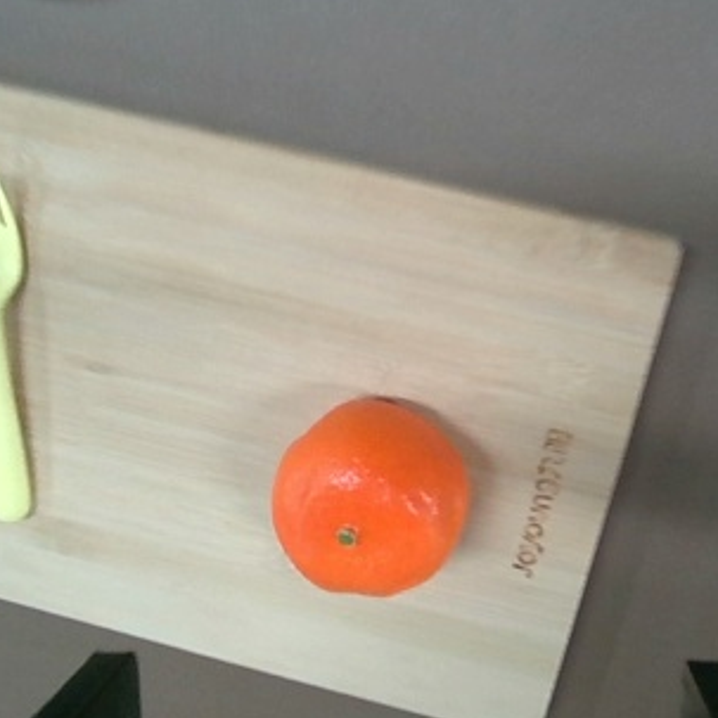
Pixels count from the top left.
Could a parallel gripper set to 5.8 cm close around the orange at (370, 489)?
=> No
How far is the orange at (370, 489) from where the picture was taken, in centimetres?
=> About 34 cm
